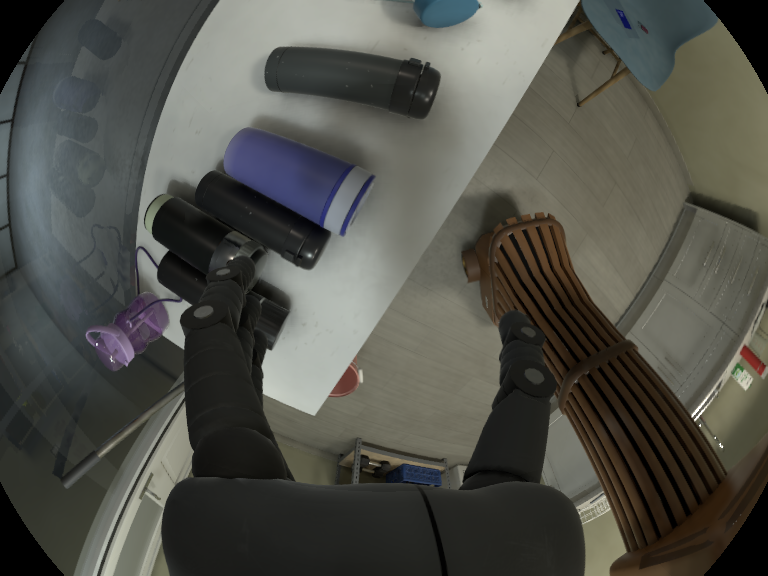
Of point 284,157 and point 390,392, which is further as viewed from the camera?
point 390,392

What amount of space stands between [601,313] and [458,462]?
215.7 cm

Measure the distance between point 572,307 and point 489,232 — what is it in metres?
0.507

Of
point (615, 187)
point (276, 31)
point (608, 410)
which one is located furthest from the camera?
point (615, 187)

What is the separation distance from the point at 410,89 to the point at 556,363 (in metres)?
0.692

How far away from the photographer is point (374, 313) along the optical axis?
401 millimetres

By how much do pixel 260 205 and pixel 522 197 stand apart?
1.111 metres

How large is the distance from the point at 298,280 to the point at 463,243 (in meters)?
0.904

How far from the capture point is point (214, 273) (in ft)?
0.312

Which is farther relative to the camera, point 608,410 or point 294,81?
point 608,410

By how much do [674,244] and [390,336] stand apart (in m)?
2.157

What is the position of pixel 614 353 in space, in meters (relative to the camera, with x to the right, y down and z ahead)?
(0.578, 0.164, 0.453)

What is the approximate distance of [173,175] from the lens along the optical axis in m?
0.295

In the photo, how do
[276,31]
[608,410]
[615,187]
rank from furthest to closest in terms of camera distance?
[615,187] → [608,410] → [276,31]

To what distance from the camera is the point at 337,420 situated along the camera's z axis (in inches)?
66.54

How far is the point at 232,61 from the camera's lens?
0.734ft

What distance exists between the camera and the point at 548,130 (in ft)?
2.817

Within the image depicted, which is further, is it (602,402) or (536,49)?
(602,402)

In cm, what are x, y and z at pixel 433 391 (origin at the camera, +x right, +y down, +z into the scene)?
(31.4, 65.6, 153.5)

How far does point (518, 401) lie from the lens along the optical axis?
72 mm

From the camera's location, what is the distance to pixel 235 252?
291mm

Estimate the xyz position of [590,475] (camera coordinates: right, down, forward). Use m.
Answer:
(1.281, 1.163, 0.934)

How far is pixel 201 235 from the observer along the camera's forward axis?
27.7cm
